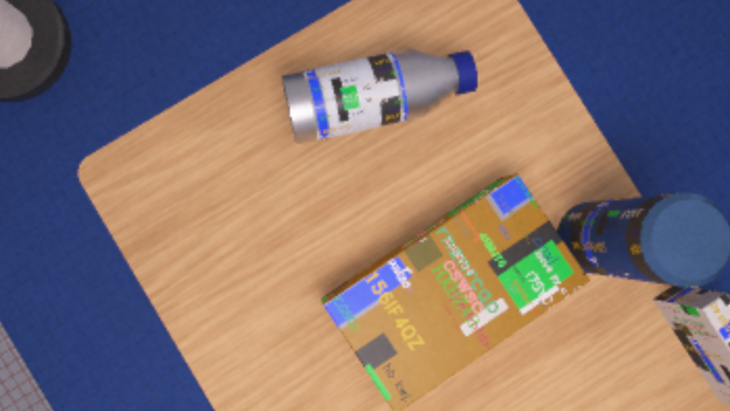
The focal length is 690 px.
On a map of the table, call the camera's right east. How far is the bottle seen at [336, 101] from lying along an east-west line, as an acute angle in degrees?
13
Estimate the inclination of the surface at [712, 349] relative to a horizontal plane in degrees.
90
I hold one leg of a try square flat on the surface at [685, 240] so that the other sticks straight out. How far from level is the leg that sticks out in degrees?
90
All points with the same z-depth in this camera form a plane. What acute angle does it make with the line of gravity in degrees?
84
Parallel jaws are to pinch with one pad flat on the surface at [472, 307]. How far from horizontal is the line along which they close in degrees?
90
